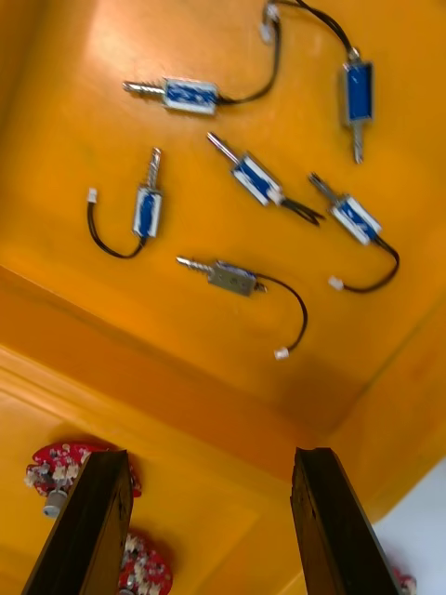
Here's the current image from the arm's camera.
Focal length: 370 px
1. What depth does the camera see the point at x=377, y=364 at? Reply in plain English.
About 264 millimetres from the camera.
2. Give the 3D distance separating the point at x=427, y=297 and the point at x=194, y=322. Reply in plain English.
Straight line: 161 millimetres.
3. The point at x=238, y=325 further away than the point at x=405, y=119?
Yes
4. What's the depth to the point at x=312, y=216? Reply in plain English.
About 231 millimetres from the camera.
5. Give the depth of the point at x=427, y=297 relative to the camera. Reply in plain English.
That's 246 millimetres.
